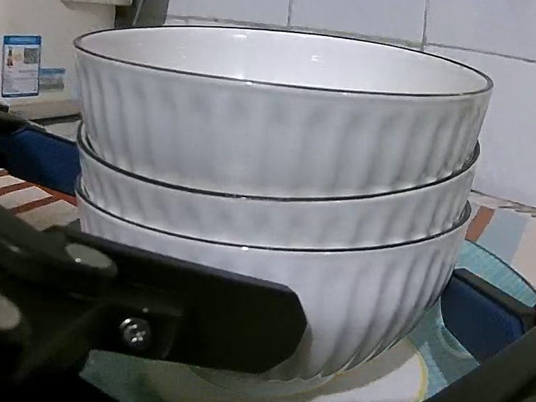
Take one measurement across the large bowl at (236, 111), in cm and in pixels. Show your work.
Actual size ≈ 8.6 cm
Opposite edges: (80, 101), (480, 126)
Size in pixels = √((480 − 80)² + (126 − 101)²) = 401 px
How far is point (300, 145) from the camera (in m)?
0.091
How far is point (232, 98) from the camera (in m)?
0.088
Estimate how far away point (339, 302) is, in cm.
10.1
